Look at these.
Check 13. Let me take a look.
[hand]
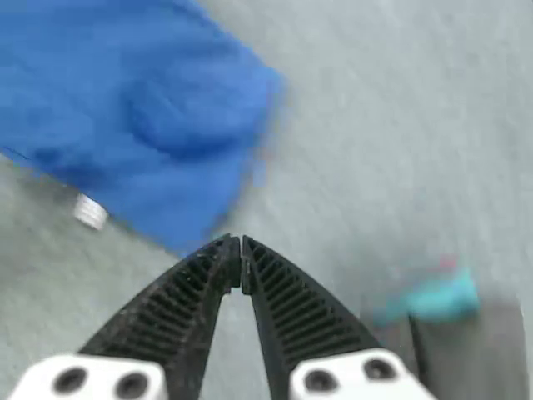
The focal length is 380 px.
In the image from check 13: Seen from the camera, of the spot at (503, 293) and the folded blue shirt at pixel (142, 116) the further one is the spot at (503, 293).
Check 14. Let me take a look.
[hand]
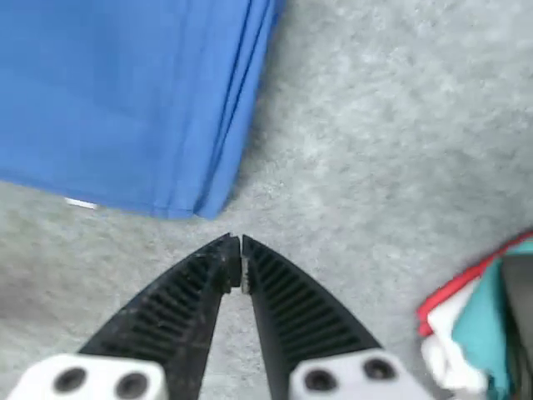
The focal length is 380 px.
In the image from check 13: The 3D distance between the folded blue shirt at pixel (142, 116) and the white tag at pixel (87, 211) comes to 2.8 inches.
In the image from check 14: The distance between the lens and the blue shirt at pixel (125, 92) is 6.4 inches.
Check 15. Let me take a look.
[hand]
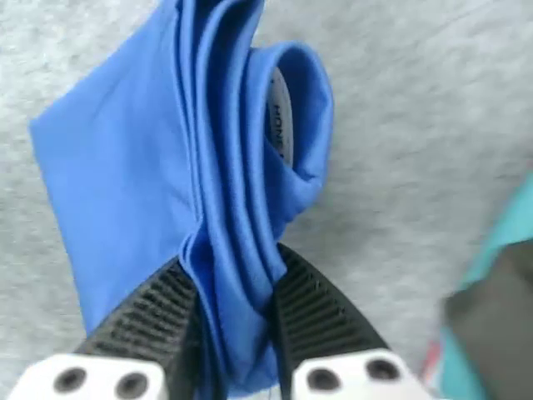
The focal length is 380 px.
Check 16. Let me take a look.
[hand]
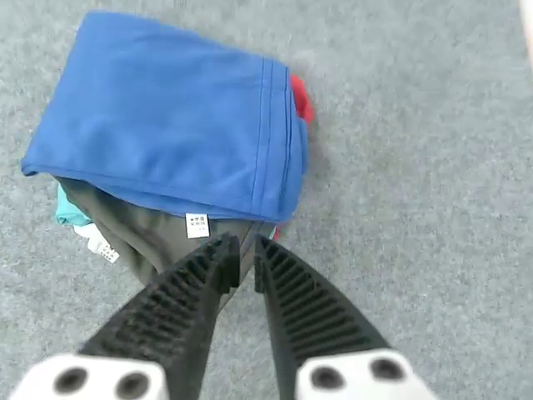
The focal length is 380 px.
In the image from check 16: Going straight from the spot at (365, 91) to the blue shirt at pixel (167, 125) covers 8.3 inches.
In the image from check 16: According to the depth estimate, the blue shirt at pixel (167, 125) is 9.9 inches from the camera.
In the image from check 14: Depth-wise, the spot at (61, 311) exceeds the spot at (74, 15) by 2.7 inches.
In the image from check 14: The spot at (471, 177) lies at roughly 6.9 inches from the camera.
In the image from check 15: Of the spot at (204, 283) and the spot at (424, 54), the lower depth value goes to the spot at (204, 283).
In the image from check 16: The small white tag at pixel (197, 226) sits 9.9 inches from the camera.
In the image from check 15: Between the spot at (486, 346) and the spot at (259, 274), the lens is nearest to the spot at (259, 274).
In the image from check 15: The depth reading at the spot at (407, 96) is 7.9 inches.
